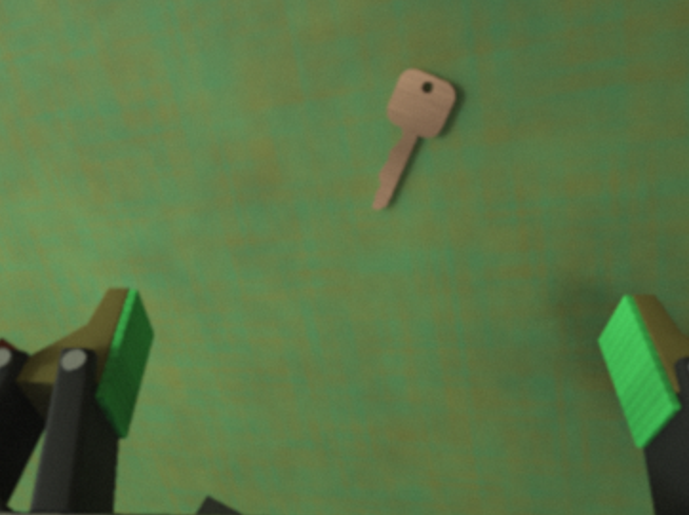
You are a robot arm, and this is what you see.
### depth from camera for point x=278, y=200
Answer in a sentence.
Measured from the camera, point x=278, y=200 is 236 mm away.

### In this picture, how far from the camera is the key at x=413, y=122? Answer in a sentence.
The distance between the lens and the key at x=413, y=122 is 204 mm.

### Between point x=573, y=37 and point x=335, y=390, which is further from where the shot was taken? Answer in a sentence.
Checking point x=335, y=390 against point x=573, y=37, the farther from the camera turns out to be point x=335, y=390.

